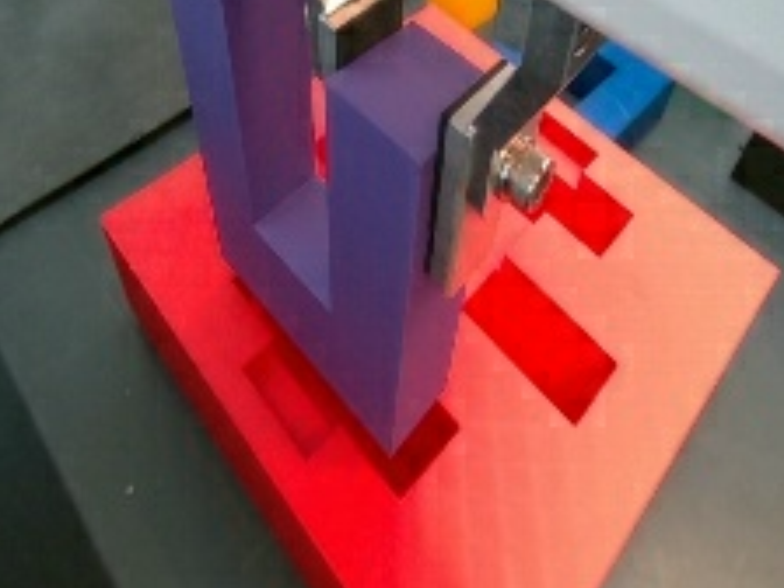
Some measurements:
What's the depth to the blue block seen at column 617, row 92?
36.1 cm
